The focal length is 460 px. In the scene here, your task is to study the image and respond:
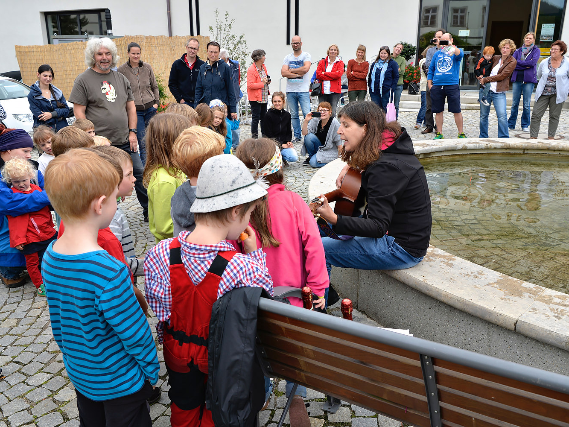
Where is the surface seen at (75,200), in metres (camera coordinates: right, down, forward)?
(-0.78, -0.05, 1.70)

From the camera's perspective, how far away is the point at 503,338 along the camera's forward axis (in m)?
2.49

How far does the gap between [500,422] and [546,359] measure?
1.02 metres

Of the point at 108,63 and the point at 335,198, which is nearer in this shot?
the point at 335,198

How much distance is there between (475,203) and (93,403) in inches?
174

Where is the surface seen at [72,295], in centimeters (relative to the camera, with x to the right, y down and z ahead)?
(-80, 31, 172)

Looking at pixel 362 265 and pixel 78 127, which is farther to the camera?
pixel 78 127

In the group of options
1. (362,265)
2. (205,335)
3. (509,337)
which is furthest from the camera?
(362,265)

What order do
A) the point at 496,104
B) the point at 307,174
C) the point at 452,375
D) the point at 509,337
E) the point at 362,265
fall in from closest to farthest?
1. the point at 452,375
2. the point at 509,337
3. the point at 362,265
4. the point at 307,174
5. the point at 496,104

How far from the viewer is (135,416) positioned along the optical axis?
1.99m

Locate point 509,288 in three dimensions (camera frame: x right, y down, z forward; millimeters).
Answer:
(1297, 430, 2684)

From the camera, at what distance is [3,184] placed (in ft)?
11.9

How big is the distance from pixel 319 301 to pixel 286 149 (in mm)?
5969

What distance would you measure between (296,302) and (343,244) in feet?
2.72

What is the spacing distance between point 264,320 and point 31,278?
304 cm

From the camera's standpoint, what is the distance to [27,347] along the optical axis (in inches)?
128

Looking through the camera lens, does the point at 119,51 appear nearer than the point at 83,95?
No

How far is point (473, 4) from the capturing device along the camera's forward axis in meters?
16.3

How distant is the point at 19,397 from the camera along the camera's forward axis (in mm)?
2723

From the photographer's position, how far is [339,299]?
3.70 m

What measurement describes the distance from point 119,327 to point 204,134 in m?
1.21

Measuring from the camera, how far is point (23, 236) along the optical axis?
12.3ft

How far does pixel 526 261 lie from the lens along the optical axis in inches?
148
